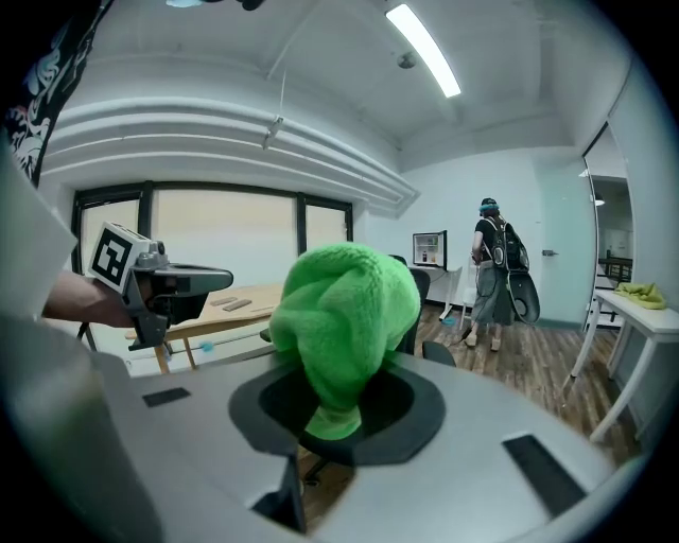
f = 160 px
Is it the cloth at pixel [345, 317] or the spot at pixel [208, 356] that's closer to the camera?
a: the spot at pixel [208, 356]
b: the cloth at pixel [345, 317]
Answer:
b
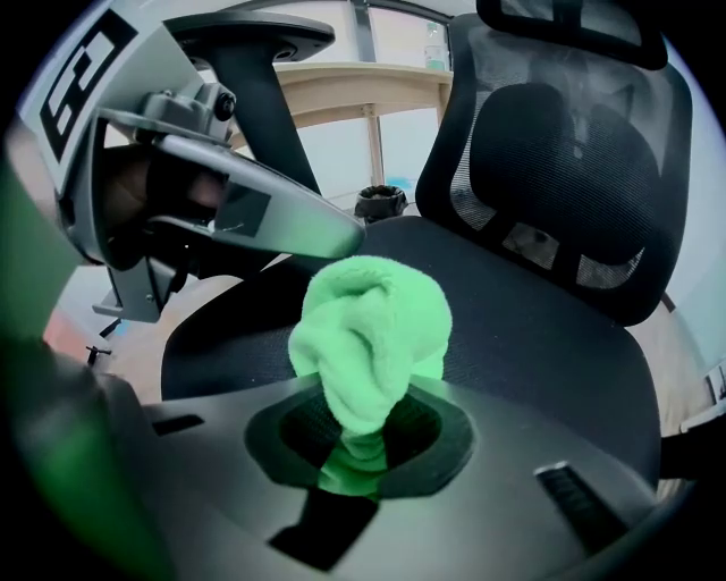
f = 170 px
Is it the spot at pixel [437, 264] or the spot at pixel [403, 166] that's closer to the camera?
a: the spot at pixel [437, 264]
b: the spot at pixel [403, 166]
Answer:
a
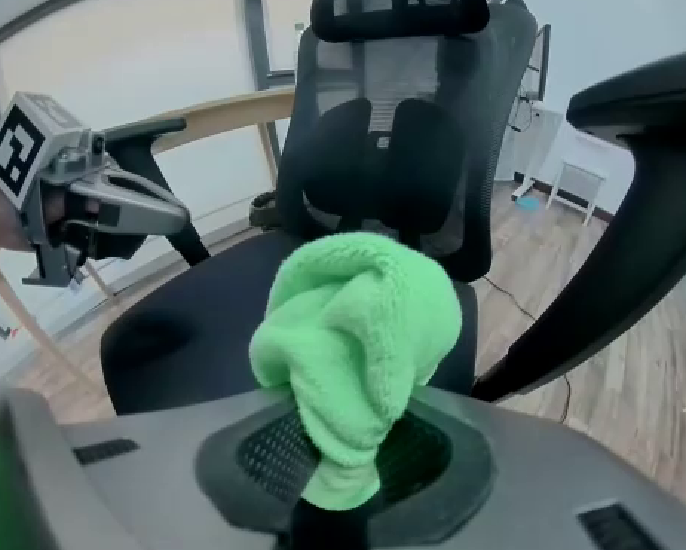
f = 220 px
Is it the spot at pixel [315, 367] or the seat at pixel [195, 311] that's closer to the camera?
a: the seat at pixel [195, 311]
b: the spot at pixel [315, 367]
Answer:
b
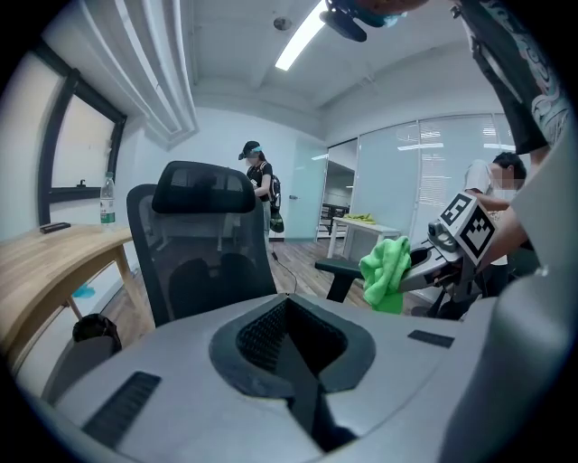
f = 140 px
Is it the cloth at pixel [387, 272] or the spot at pixel [256, 216] that's closer to the camera?
a: the cloth at pixel [387, 272]
b: the spot at pixel [256, 216]
Answer:
a
